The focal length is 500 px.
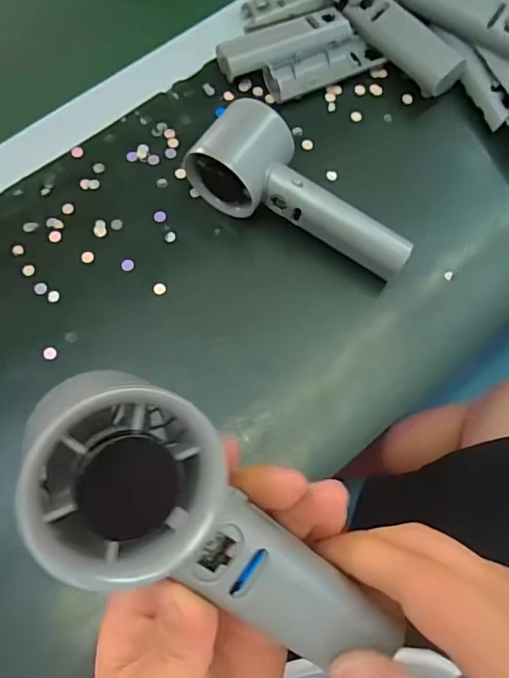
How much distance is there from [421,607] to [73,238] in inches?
12.15

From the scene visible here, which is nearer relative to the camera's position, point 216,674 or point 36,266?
point 216,674

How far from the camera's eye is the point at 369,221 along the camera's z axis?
31.9cm

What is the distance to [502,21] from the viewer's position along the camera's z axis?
1.197 feet

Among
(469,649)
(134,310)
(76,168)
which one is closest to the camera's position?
(469,649)

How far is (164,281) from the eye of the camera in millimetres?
345

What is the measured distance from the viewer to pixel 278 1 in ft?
1.35

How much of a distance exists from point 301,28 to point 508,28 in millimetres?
153

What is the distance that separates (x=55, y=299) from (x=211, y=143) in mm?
147

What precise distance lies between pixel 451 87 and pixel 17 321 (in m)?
0.37

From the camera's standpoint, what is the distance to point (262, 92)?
39.8cm

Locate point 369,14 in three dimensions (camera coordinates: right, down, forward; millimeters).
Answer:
(90, -253, 392)

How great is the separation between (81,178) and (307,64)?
7.85 inches

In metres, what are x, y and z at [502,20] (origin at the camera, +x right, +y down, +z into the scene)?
(0.180, -0.232, 0.365)

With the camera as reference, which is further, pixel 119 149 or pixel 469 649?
pixel 119 149

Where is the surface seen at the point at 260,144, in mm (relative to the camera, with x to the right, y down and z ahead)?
(4, -126, 325)

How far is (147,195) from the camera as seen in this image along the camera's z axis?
367mm

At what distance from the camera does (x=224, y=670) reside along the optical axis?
204 millimetres

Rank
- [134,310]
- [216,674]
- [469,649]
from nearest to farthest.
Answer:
[469,649] → [216,674] → [134,310]

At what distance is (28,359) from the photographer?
325 millimetres

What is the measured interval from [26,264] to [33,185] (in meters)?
0.07

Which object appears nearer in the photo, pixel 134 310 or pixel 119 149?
pixel 134 310

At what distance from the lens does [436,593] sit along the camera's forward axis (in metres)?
0.18
